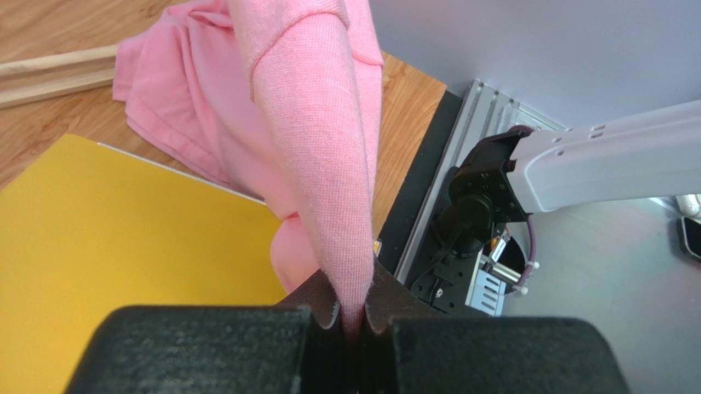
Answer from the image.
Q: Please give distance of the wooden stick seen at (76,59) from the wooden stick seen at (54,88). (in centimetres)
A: 4.6
